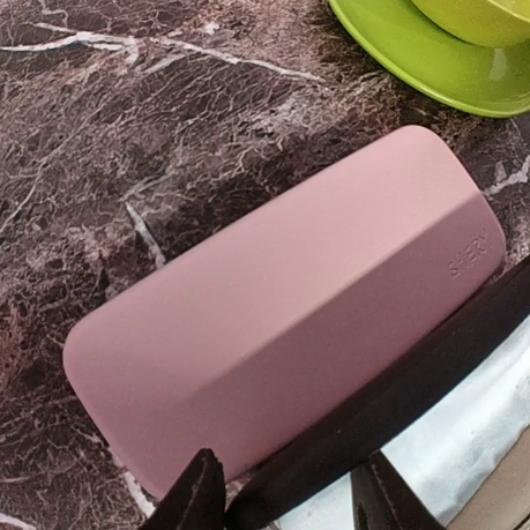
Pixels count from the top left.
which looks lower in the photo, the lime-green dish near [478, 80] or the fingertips the fingertips
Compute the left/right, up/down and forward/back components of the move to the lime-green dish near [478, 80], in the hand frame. right: 11.0 centimeters, then up: 10.0 centimeters, then forward: 15.3 centimeters
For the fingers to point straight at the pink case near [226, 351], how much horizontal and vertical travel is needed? left: 1.8 centimeters, then up: 1.4 centimeters
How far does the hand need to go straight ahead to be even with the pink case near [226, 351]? 3.1 centimeters
